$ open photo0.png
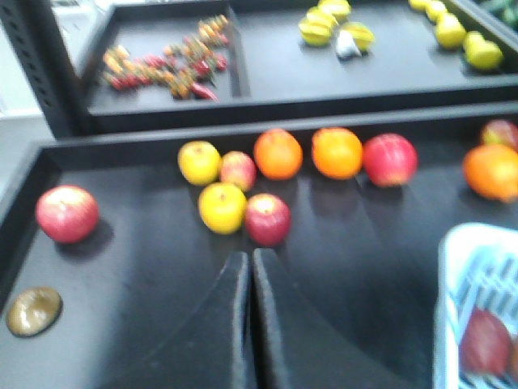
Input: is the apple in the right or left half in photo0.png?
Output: left
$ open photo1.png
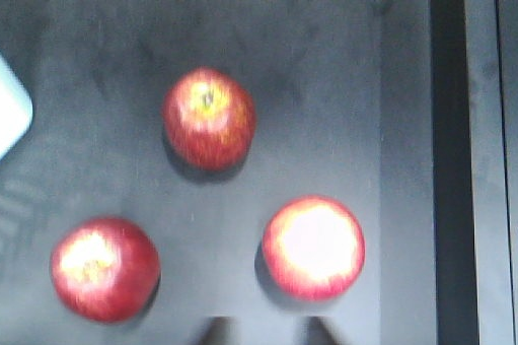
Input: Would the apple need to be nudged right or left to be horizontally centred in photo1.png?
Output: right
